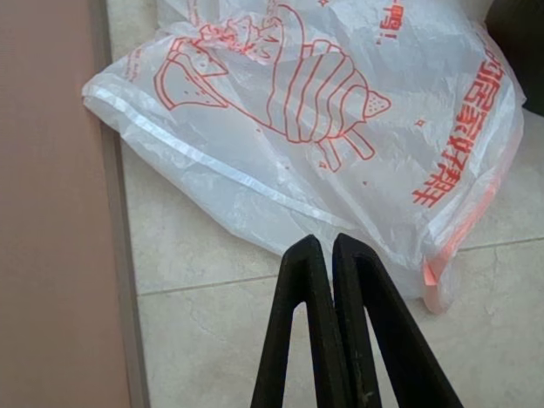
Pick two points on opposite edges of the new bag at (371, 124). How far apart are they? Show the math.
Real span ≈ 39.7 cm
Edge pixels: (155, 33), (503, 180)
Apparent span = √((503 - 155)² + (180 - 33)²) = 378 px
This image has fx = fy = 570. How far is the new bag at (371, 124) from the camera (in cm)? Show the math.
Distance from the camera = focal length · real span / apparent span = 570 · 39.7 / 378 = 59.9 cm
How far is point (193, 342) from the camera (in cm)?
66.5
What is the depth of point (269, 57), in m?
0.595
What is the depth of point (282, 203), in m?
0.642
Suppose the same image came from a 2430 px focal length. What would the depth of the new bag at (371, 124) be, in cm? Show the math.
Distance from the camera = focal length · real span / apparent span = 2430 · 39.7 / 378 = 255.2 cm
